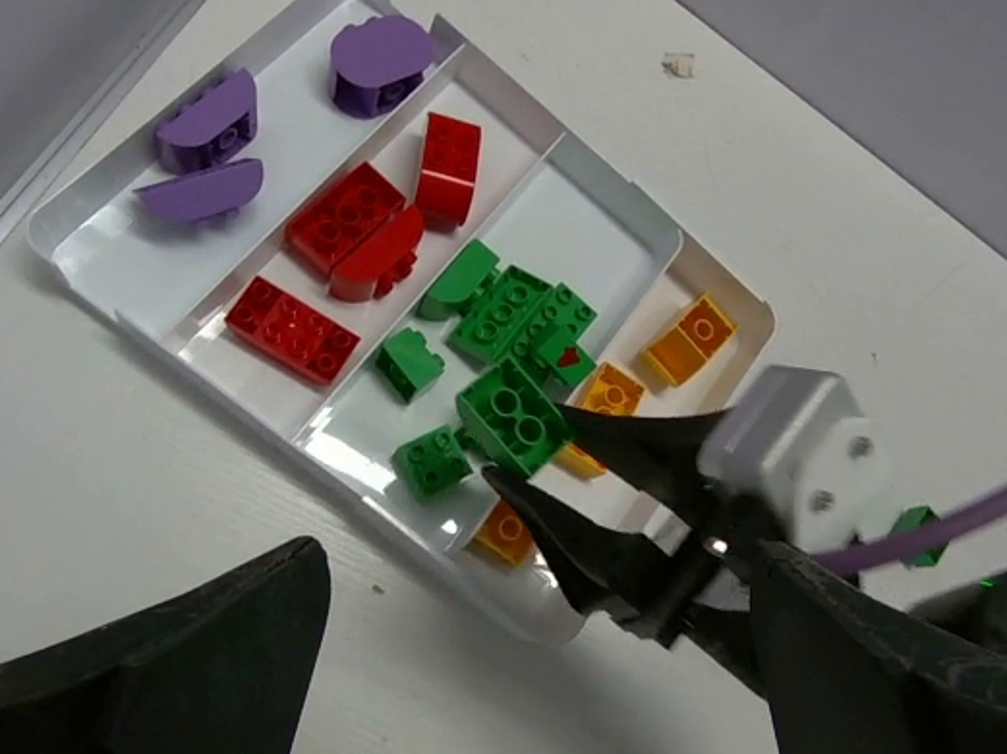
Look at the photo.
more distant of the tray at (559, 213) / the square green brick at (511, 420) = The tray
